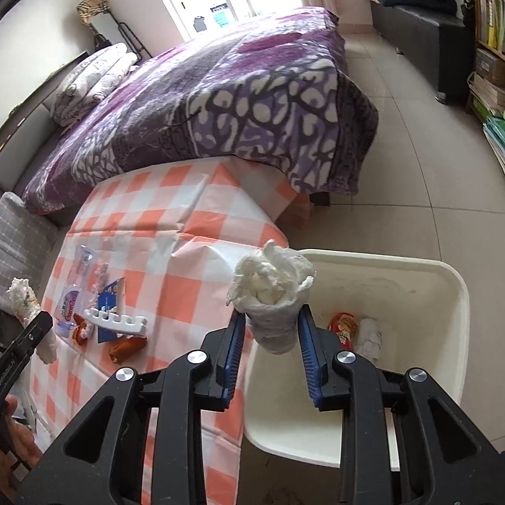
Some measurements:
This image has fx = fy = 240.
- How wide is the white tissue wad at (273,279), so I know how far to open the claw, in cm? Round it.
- around 3 cm
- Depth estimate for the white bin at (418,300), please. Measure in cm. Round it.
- around 28 cm
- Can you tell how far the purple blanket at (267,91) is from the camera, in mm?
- around 337 mm
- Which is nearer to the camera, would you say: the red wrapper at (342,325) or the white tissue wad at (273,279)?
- the white tissue wad
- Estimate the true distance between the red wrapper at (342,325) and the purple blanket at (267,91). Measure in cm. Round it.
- around 43 cm
